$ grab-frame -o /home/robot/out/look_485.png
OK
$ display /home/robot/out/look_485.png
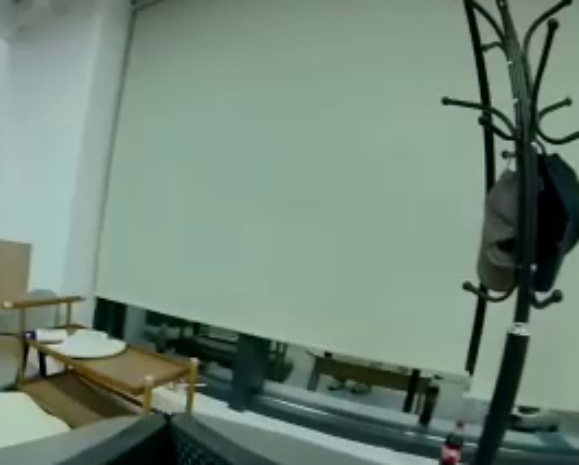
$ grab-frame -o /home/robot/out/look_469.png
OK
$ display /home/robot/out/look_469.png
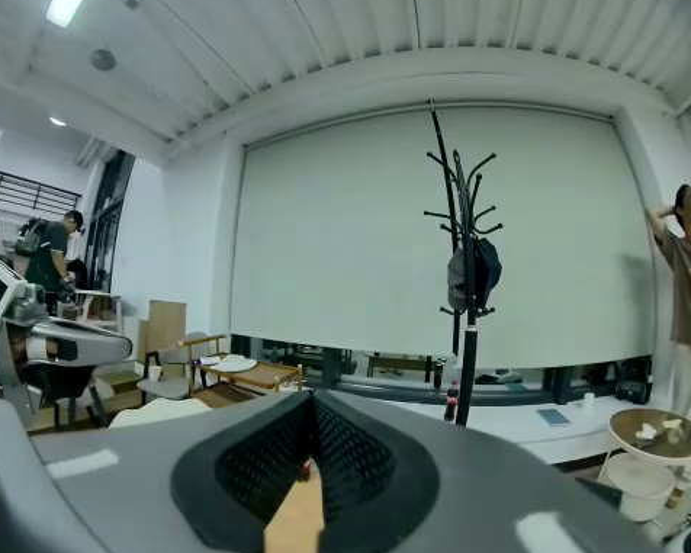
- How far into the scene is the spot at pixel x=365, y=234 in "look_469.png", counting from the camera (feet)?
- 4.9 feet
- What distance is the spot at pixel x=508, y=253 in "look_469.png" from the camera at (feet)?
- 4.1 feet
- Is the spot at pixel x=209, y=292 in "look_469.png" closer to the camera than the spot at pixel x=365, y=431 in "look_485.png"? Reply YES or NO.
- NO
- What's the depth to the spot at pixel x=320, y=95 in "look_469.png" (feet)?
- 4.7 feet
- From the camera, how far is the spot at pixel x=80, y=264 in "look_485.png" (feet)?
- 4.8 feet
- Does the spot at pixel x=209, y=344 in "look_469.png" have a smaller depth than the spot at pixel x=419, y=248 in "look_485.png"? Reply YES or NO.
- NO
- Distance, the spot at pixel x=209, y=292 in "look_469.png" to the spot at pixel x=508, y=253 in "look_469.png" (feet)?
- 7.1 feet
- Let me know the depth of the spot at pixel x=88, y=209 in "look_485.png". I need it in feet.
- 5.0 feet
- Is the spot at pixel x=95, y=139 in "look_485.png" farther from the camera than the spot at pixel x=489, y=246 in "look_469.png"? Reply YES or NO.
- YES
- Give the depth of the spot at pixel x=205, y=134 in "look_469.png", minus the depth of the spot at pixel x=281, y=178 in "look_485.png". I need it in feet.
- 1.2 feet
